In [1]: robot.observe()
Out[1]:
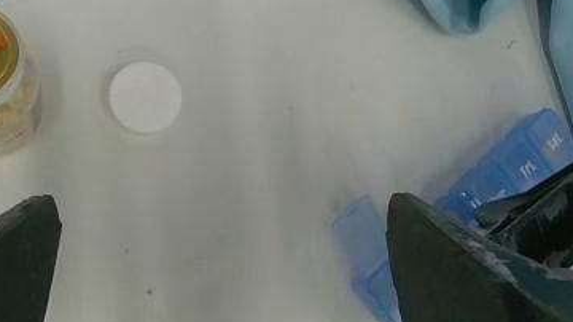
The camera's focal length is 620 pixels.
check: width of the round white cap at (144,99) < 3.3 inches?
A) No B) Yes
B
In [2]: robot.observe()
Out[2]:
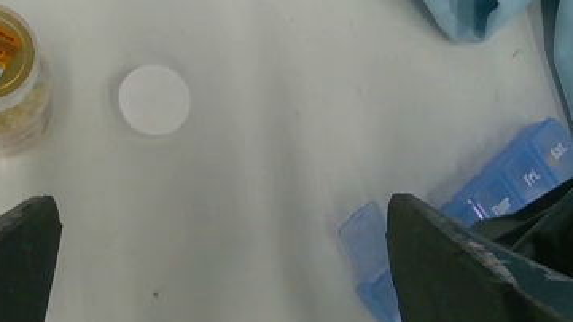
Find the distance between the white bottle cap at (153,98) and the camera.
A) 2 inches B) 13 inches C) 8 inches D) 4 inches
B
